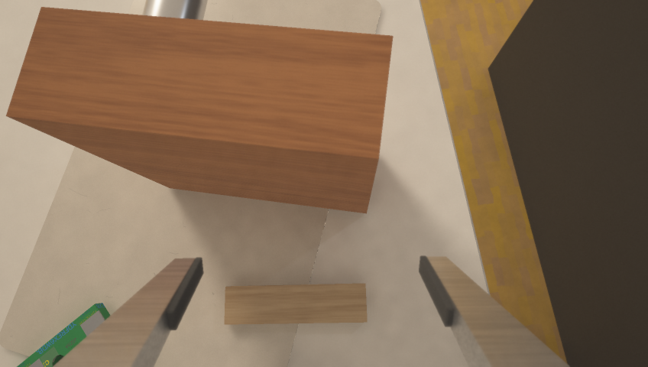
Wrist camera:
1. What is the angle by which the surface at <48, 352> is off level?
Approx. 0°.
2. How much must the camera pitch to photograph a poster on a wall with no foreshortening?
Approx. 77°.
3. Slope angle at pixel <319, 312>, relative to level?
Approx. 0°.
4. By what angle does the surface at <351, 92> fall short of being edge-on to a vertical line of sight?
Approx. 90°.
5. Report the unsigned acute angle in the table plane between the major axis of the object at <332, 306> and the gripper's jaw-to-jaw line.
Approx. 1°.
